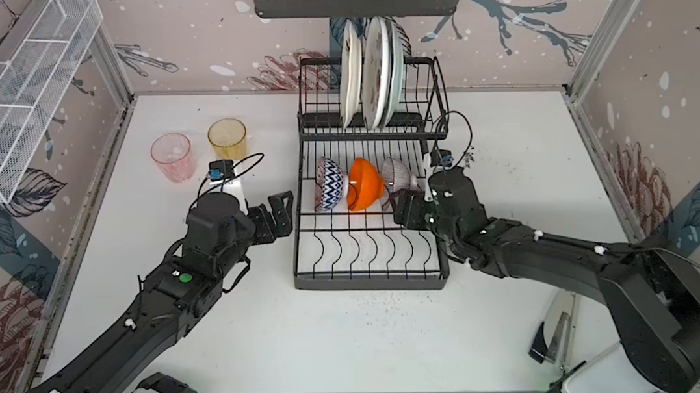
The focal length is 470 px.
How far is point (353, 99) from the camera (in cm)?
77.9
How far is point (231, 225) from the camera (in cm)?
63.3
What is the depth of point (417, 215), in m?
0.832
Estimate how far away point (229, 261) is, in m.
0.666
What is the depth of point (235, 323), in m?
0.861
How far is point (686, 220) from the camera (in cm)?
88.4
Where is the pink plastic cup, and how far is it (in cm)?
(175, 160), 100.2 cm
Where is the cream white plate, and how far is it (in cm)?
(351, 53), 76.1 cm
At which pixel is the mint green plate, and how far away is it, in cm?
(388, 45), 76.7 cm
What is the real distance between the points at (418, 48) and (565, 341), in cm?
70.8
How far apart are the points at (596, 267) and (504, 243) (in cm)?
13.7
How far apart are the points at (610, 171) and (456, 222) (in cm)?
63.9
